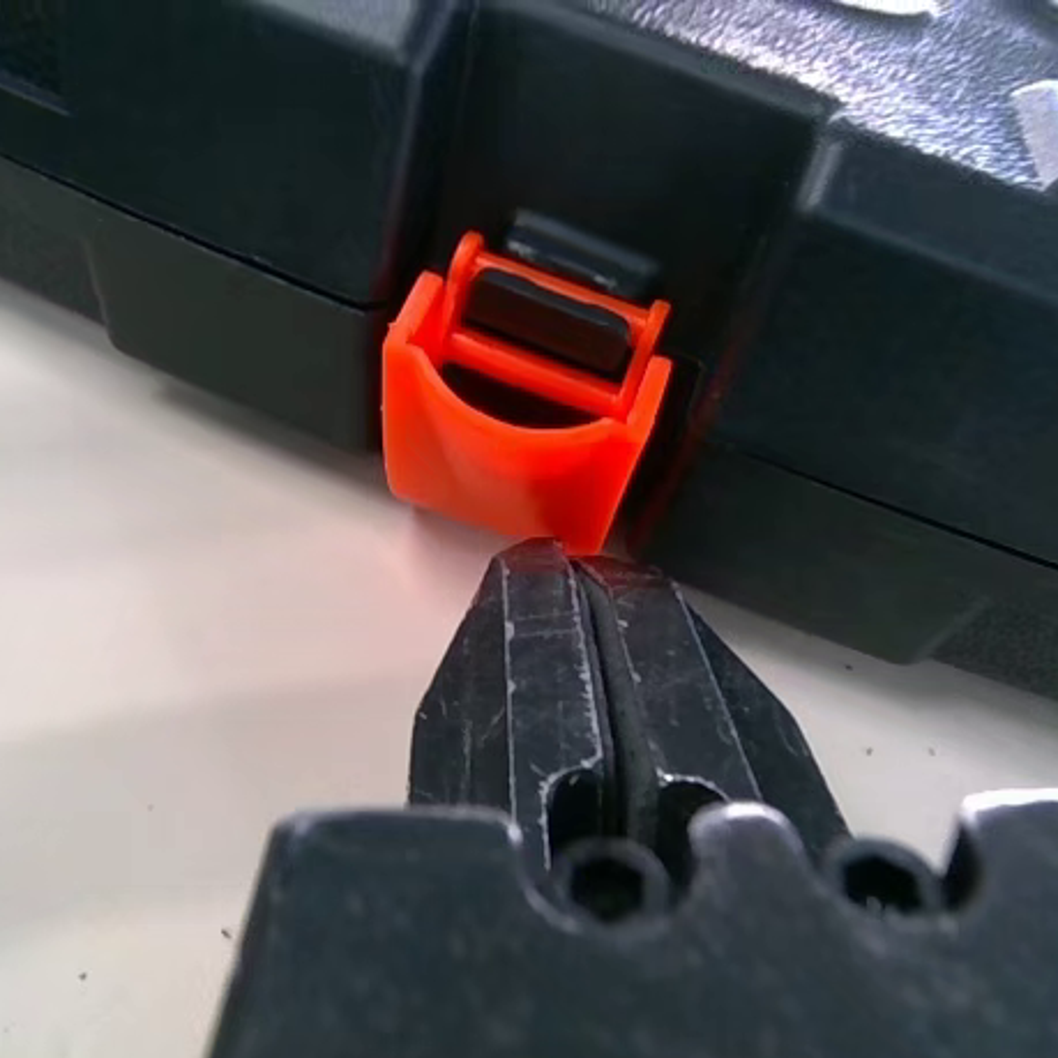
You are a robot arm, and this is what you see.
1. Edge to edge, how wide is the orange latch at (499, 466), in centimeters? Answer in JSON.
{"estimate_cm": 3}
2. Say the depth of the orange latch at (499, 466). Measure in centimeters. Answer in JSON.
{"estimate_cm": 10}
